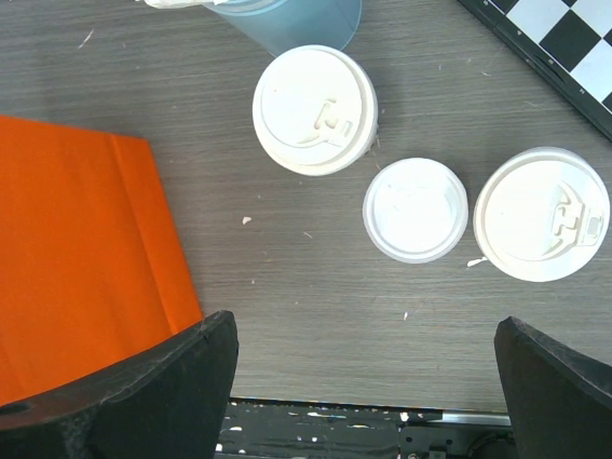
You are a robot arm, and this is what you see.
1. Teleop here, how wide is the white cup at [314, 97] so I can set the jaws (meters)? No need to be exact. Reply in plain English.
The white cup at [314, 97] measures 0.09 m across.
